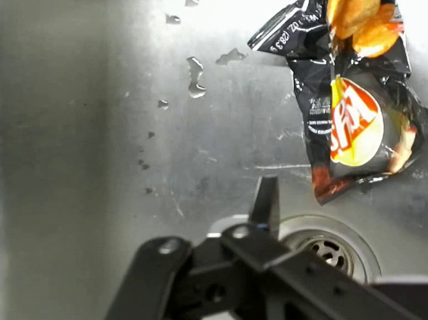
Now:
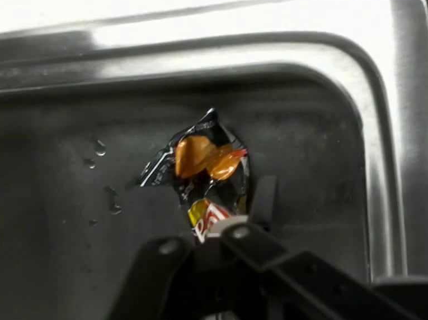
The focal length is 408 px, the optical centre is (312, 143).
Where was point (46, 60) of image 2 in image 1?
out of view
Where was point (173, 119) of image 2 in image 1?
out of view
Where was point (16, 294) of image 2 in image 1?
[56, 170]
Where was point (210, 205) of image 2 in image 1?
[348, 88]
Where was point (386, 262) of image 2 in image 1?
out of view
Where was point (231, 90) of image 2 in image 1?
out of view
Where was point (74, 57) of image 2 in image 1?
out of view
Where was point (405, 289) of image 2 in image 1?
on the gripper
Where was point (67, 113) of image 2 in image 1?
out of view
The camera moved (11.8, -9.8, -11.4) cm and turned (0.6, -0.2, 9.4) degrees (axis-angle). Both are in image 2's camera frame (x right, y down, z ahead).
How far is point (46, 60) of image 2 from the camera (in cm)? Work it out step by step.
Match in image 1: out of view, so can't triangulate
Depth ≈ 29.5 cm
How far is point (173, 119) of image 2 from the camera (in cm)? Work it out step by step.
Match in image 1: out of view, so can't triangulate
Depth ≈ 41.2 cm
